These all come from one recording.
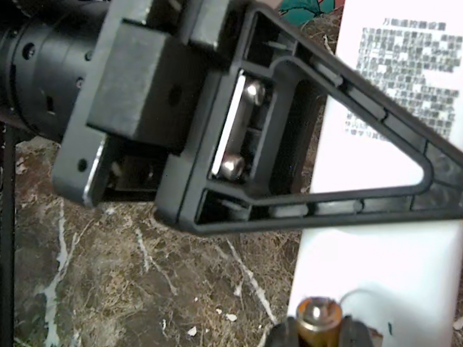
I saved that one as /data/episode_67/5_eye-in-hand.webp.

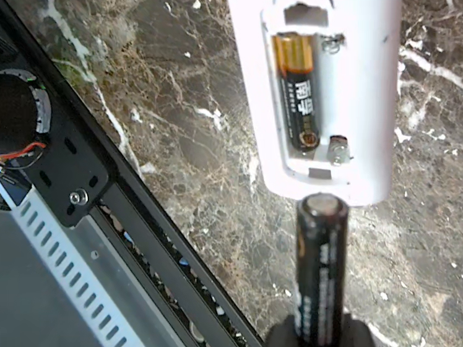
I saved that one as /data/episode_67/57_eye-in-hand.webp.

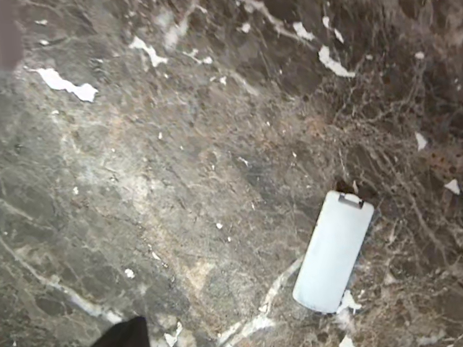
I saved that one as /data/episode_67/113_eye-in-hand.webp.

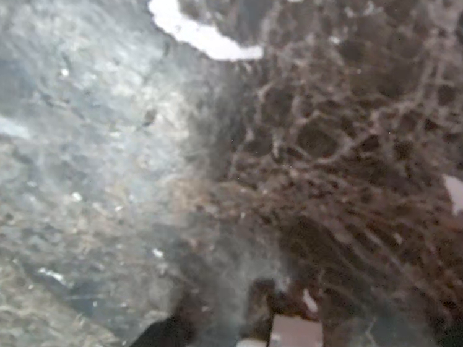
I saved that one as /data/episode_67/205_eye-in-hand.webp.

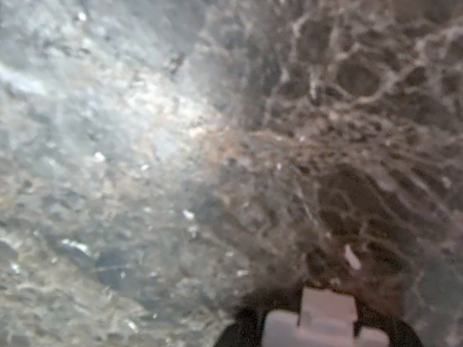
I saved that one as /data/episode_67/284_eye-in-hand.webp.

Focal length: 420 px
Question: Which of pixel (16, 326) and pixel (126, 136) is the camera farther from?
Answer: Pixel (16, 326)

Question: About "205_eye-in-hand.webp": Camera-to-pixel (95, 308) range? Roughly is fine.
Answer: 11 centimetres

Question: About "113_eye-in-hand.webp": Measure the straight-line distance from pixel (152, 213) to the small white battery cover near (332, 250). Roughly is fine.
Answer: 9 centimetres

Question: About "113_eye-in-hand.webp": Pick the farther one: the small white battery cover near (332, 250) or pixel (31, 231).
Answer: Pixel (31, 231)

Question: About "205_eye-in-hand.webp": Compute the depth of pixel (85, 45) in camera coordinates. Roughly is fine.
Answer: 8 centimetres

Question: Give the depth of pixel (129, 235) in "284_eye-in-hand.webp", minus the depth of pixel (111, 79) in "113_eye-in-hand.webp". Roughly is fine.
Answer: -13 centimetres

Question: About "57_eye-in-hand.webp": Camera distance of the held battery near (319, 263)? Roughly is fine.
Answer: 8 centimetres

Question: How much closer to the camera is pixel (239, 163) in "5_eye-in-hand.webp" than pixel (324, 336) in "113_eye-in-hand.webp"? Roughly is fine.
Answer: 11 centimetres

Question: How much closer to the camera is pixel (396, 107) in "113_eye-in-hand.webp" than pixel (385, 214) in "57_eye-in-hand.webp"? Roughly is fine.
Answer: 8 centimetres

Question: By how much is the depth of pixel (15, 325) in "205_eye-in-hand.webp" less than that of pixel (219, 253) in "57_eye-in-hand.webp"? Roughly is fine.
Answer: 23 centimetres

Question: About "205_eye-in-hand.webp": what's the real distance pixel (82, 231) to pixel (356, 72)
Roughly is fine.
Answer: 7 centimetres

